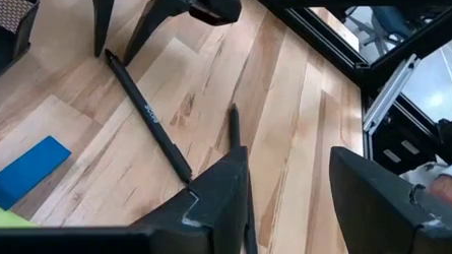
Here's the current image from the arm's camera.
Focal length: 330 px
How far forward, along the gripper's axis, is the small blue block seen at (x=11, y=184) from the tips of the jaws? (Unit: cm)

7.4 cm

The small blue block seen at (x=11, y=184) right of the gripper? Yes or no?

no

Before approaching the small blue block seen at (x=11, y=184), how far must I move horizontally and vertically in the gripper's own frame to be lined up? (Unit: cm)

16.6 cm to the left / 5.8 cm down

